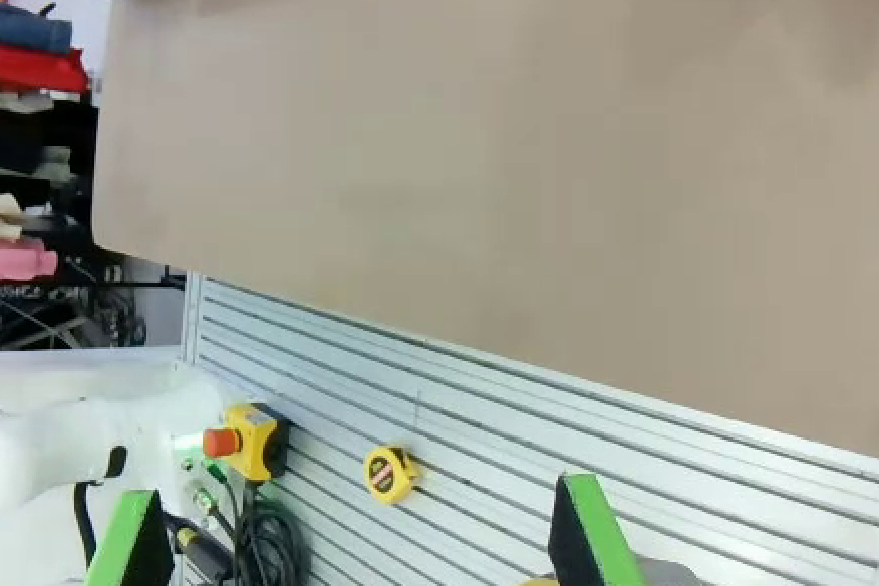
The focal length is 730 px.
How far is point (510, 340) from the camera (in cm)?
49.3
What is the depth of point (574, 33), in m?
0.444
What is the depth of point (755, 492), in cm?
47.1
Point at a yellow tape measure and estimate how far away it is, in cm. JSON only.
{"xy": [390, 466], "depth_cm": 75.9}
